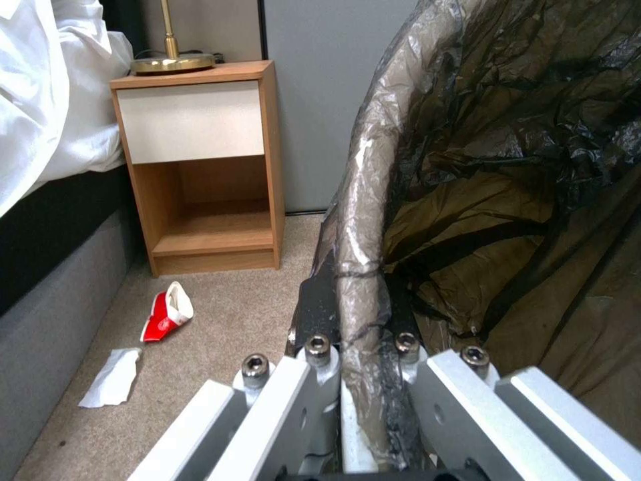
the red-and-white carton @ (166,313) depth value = 843 mm
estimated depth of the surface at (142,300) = 906 mm
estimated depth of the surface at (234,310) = 871 mm
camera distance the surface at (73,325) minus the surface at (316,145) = -476 mm
